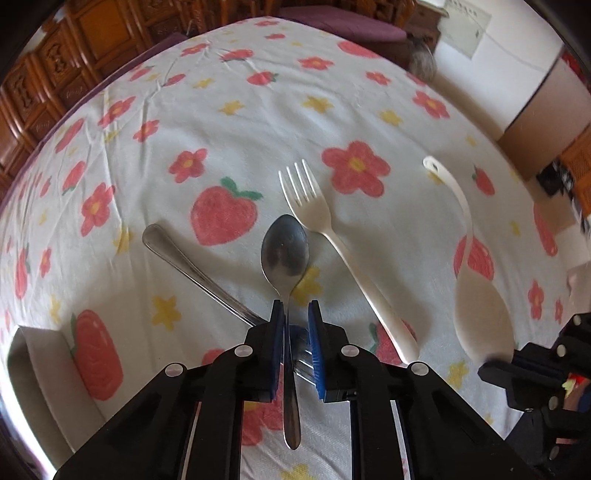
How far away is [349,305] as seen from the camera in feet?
0.439

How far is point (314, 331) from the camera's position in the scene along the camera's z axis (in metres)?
0.098

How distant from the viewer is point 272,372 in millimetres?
72

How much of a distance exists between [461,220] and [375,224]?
0.085 m

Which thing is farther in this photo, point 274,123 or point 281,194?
point 274,123

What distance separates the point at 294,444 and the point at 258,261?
12.1cm

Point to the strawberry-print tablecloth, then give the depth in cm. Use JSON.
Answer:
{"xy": [229, 122], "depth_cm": 17.9}

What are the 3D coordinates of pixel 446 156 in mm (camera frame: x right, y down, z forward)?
(149, -94, 174)

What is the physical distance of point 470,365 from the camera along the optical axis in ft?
0.388

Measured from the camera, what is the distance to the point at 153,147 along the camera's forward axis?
17.3 cm

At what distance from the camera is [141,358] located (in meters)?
0.120

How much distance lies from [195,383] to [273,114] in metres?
0.210

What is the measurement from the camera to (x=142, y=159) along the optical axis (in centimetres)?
16.9

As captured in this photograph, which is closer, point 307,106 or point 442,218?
point 442,218

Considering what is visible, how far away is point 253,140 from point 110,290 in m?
0.170

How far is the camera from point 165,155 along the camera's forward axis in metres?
0.169

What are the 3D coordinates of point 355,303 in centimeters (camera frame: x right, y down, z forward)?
(3.7, 3.2, 13.4)

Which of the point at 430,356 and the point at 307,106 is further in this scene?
the point at 307,106
